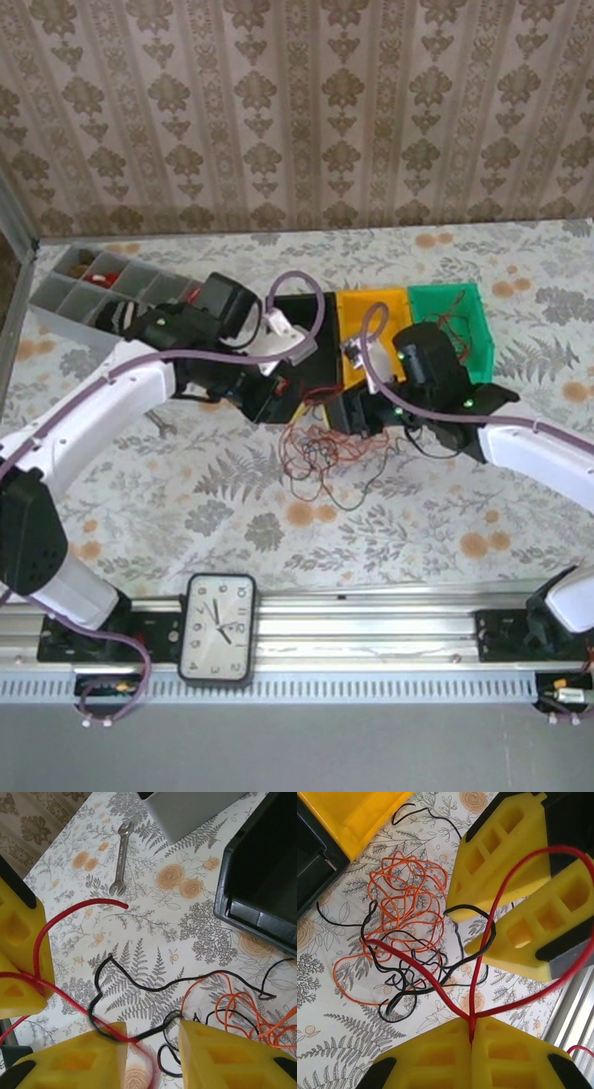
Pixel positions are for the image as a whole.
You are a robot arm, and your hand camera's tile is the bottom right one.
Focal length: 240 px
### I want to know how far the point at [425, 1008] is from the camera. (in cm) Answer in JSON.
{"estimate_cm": 26.0}

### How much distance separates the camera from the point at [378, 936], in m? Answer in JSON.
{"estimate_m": 0.252}

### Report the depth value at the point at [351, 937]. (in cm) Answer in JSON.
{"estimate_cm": 24.3}

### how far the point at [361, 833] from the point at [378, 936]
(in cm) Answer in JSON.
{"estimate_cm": 9.7}

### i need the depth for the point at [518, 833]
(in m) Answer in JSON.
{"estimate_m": 0.096}

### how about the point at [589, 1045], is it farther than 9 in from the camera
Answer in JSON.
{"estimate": true}

